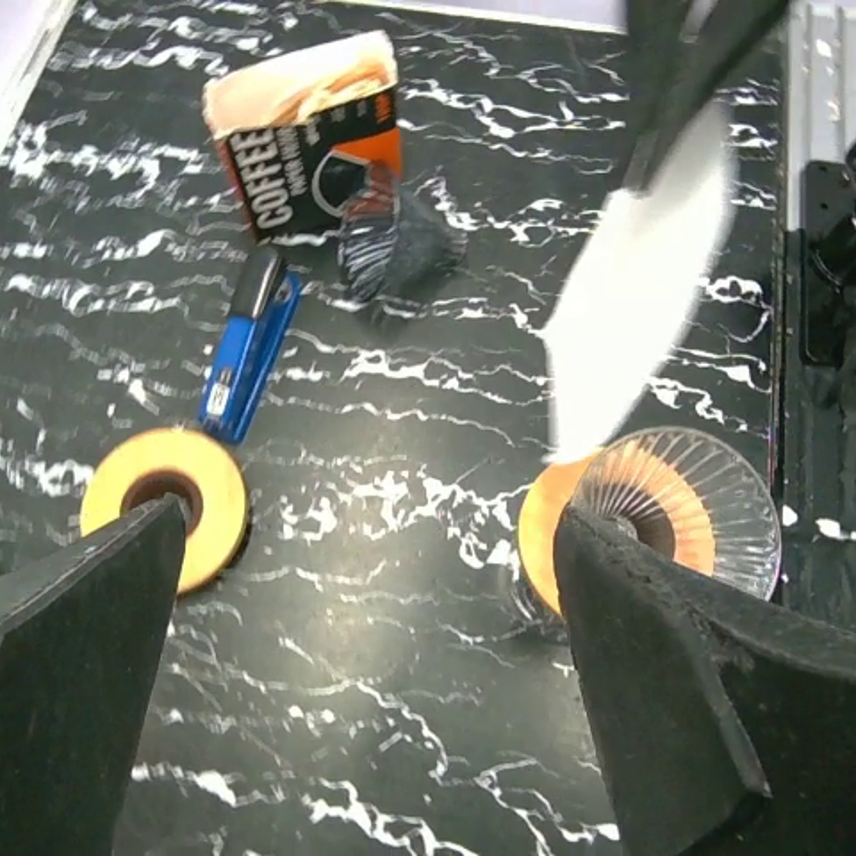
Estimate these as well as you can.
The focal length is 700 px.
The Euclidean distance from the gripper fingertips to the coffee filter box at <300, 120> is 42cm.
The range from the camera to the blue clip at <268, 293> is 53cm.
For the fingers to line up with the blue clip at <268, 293>, the hand should shift 8cm left.
